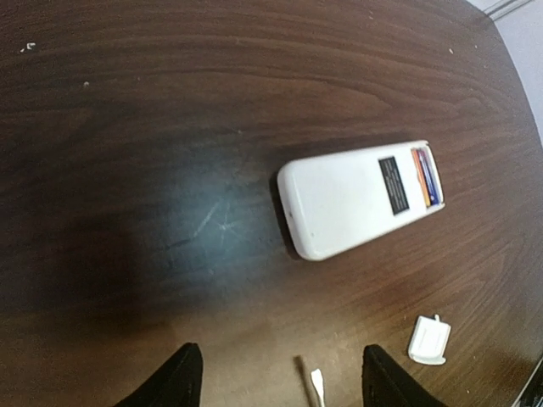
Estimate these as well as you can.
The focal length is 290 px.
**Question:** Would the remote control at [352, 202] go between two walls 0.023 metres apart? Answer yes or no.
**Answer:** no

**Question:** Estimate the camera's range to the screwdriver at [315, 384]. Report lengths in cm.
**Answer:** ~15.6 centimetres

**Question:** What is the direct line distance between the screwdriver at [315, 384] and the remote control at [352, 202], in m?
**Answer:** ~0.115 metres

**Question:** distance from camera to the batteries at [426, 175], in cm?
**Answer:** ~19.3 centimetres

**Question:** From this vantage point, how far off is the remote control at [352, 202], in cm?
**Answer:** ~15.8 centimetres

